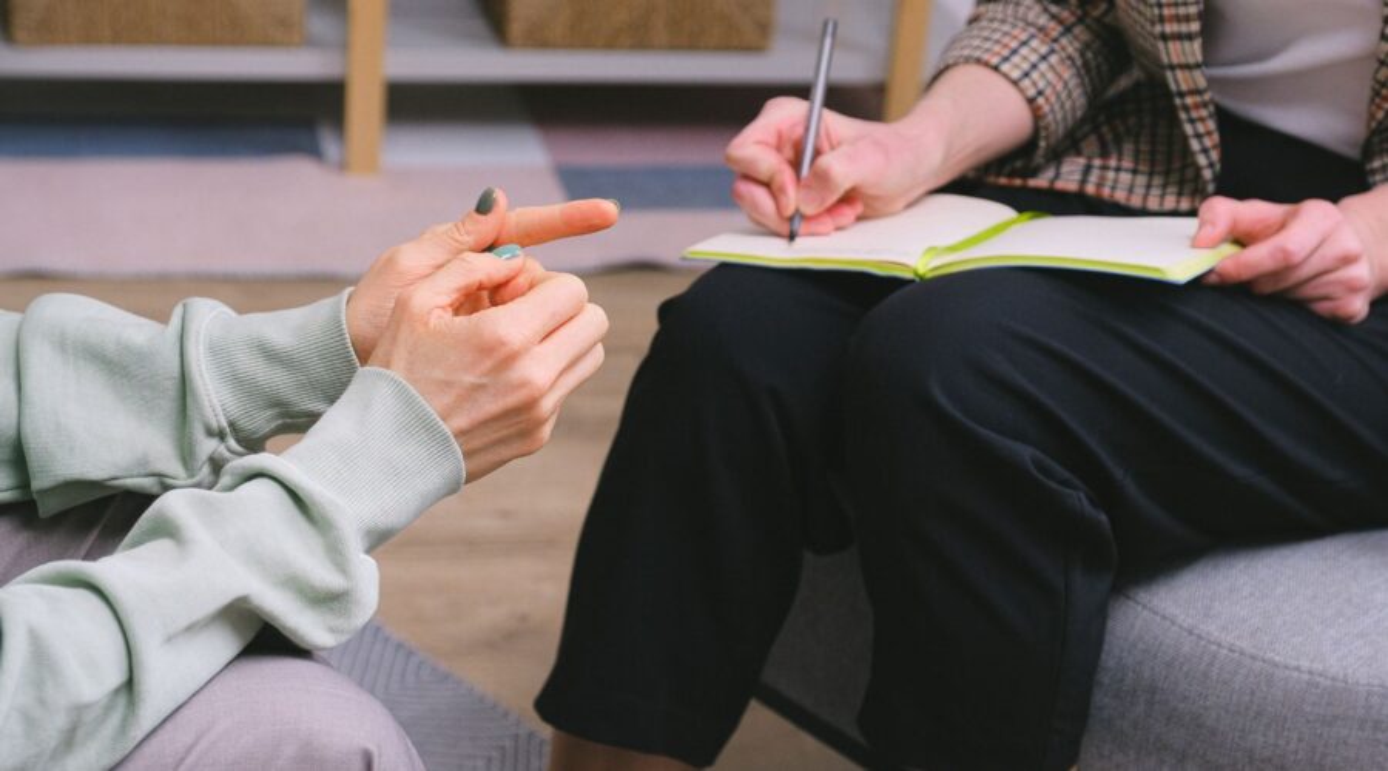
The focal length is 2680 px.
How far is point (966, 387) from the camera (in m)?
1.334
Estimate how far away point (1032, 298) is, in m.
1.361
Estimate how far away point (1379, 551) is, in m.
1.373
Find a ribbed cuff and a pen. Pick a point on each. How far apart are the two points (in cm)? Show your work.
Ribbed cuff: pixel (381, 454), depth ≈ 112.9 cm
Pen: pixel (816, 108), depth ≈ 148.5 cm
Offset across the image ≈ 27.0 cm
Depth offset = 148.5 - 112.9 = 35.6 cm
Total distance = √(offset across the image² + depth offset²) = √(27.0² + 35.6²) = 44.7 cm
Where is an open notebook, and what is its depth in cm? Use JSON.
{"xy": [981, 244], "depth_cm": 142.8}
